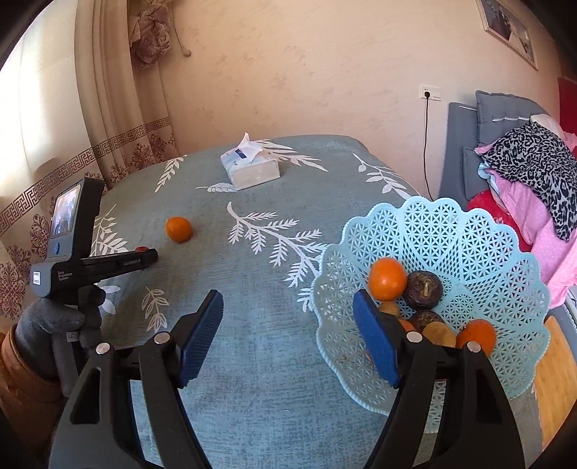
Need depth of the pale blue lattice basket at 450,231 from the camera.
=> About 0.192 m.
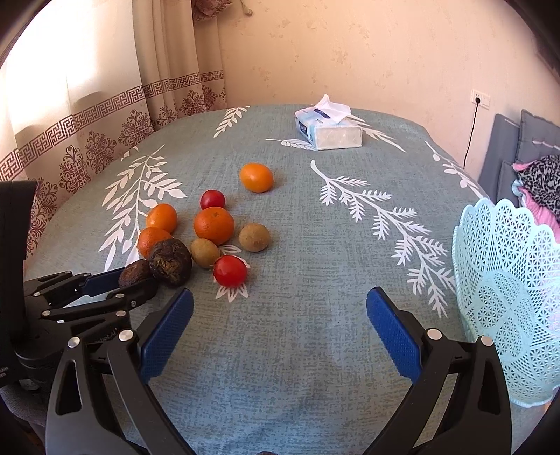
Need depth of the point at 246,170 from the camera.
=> About 0.262 m.
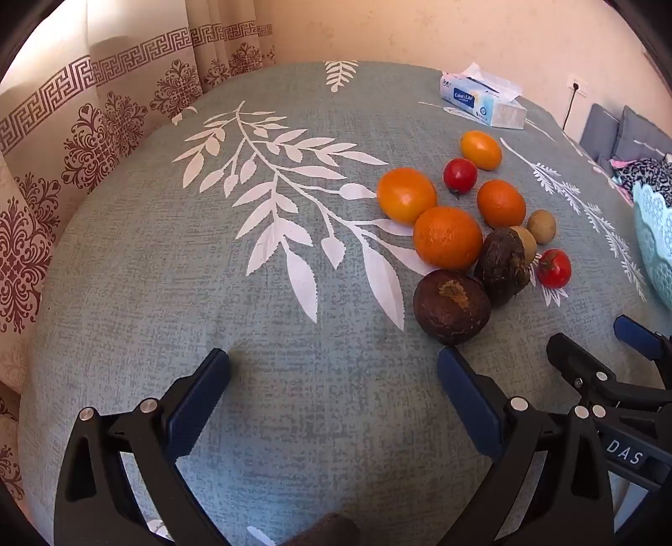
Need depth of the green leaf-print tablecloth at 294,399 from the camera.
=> About 0.101 m.
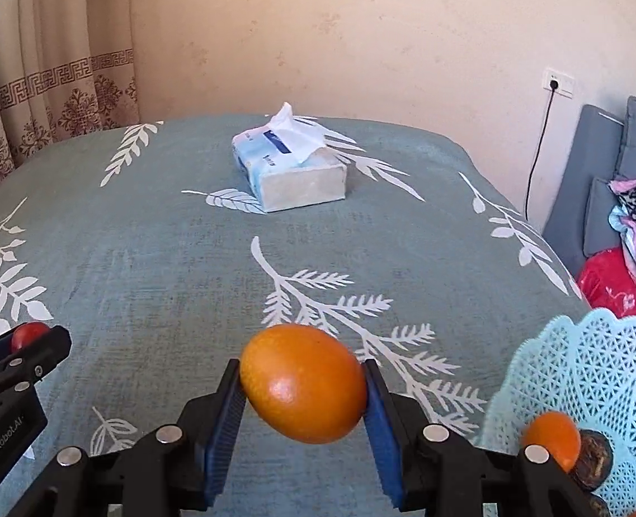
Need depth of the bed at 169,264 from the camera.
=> About 0.274 m.
